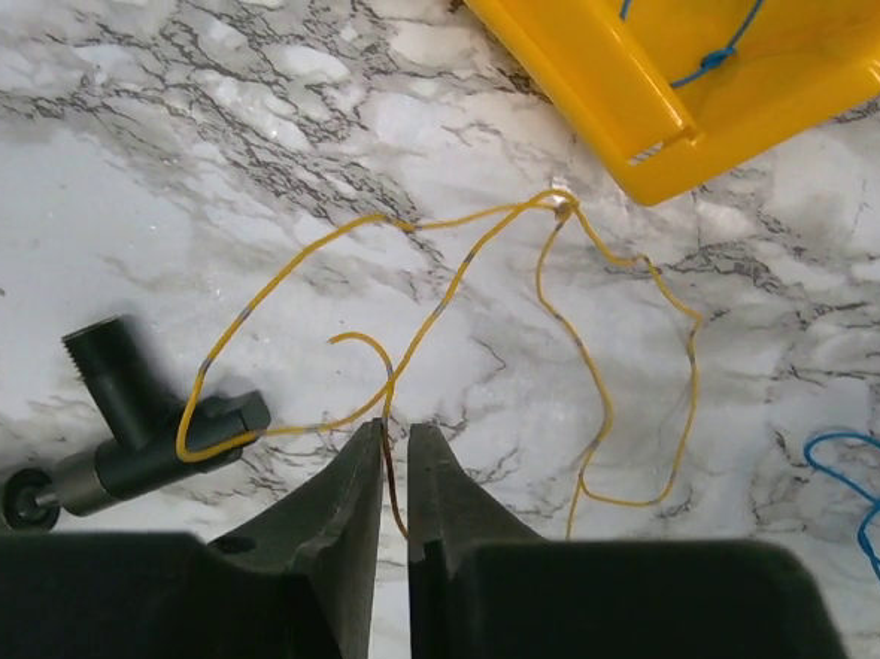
the yellow plastic bin located at (812,58) left-right relation to gripper:
right
tool tip to the yellow plastic bin located at (812,58) along axis (cm):
6
